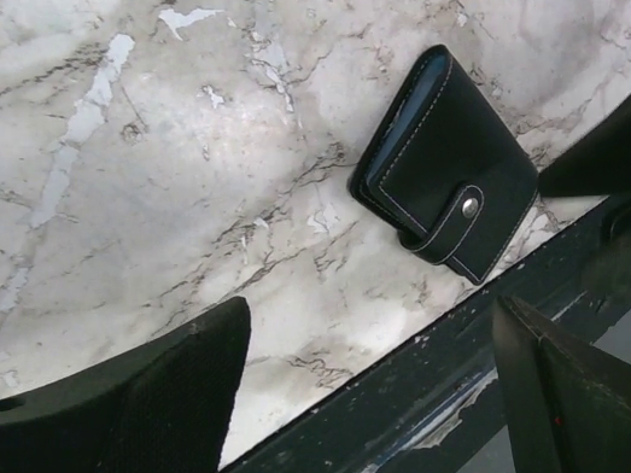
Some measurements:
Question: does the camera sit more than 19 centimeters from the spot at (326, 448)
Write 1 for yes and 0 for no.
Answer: 1

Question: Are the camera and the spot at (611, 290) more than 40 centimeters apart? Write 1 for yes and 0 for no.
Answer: 0

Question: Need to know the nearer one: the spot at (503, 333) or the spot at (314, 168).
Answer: spot at (503, 333)

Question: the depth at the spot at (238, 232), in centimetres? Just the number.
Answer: 20.7

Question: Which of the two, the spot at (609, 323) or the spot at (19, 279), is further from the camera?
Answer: spot at (609, 323)

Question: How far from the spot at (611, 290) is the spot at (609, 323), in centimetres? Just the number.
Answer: 30.1

